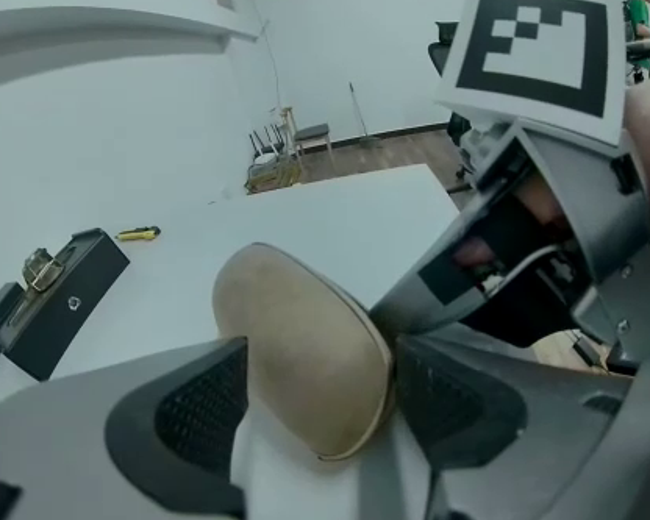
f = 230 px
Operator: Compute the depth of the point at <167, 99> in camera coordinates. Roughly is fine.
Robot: 92 centimetres
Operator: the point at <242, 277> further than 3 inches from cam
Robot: Yes
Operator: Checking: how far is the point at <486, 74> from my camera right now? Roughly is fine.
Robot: 7 centimetres
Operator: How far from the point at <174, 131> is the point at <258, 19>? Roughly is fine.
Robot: 188 centimetres
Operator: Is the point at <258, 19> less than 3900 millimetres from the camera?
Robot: Yes
